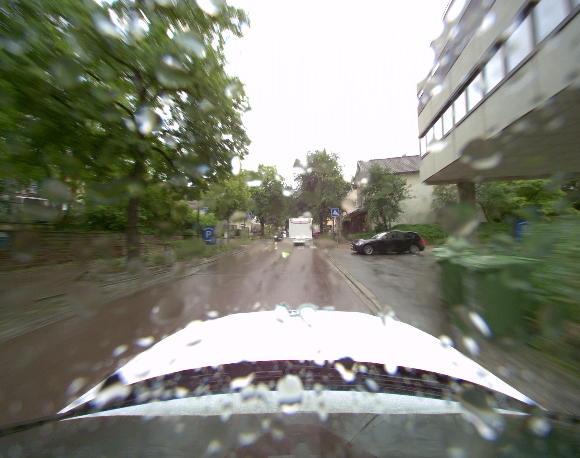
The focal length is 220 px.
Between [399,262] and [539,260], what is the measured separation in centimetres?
722

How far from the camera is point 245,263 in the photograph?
10.0 meters

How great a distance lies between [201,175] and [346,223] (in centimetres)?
3137

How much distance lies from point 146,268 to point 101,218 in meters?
7.38

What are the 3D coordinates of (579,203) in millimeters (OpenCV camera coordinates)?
(36775, -3106, 27980)

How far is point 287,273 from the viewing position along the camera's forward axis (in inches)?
293

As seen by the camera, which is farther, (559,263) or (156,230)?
(156,230)

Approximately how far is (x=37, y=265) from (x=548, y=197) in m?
36.0

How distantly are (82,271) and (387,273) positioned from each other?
10686 millimetres

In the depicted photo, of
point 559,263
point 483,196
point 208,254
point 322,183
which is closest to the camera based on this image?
point 559,263

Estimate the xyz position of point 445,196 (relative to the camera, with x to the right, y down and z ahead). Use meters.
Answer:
(17.20, -3.47, 24.72)

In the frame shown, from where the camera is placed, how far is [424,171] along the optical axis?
16.2 meters

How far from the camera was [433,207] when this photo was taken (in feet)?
81.6

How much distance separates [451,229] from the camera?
21003 millimetres

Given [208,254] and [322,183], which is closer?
[208,254]

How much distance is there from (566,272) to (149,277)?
960 cm

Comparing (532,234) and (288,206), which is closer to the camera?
(532,234)

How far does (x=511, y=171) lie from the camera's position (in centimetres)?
1460

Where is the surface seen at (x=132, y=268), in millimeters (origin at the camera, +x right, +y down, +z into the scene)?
(-5597, 1382, 7531)

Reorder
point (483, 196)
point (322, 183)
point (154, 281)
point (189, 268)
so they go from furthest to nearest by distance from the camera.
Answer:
point (322, 183), point (483, 196), point (189, 268), point (154, 281)

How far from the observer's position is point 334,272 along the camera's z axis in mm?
7492

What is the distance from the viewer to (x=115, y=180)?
9265 millimetres

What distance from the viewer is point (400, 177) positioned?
21212 millimetres
